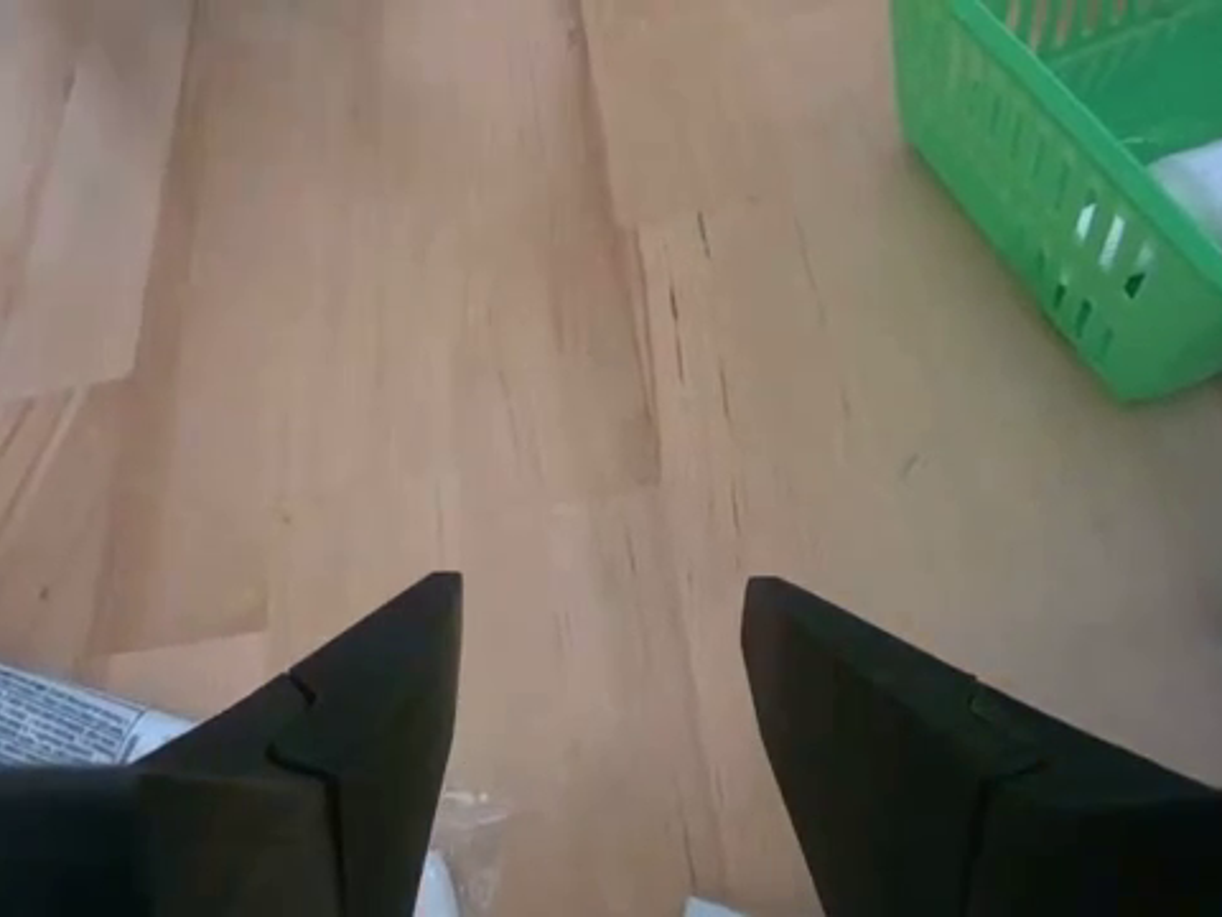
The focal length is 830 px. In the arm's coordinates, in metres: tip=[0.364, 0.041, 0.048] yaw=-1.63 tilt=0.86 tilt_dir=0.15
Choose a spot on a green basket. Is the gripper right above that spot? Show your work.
Green basket: pixel (1060, 90)
Where the gripper would land: (666, 695)
Gap right in the image ≈ 0.074 m
Gap up in the image ≈ 0.080 m
Image right, in the arm's axes = (cos(yaw), sin(yaw)) = (cos(-1.63), sin(-1.63)) = (-0.059, -0.998)
Image up, in the arm's axes = (-sin(yaw), cos(yaw)) = (0.998, -0.059)
Move = gap right * image right + gap up * image up = 0.074 * (-0.059, -0.998) + 0.080 * (0.998, -0.059) = (0.075, -0.079) m
New position = tip + move = (0.364, 0.041) + (0.075, -0.079) = (0.439, -0.038) m
Distance to move = sqrt(0.075^2 + (-0.079)^2) = 0.109 m
Lined up (within 0.02 m)? 0.109 >= 0.02, so no
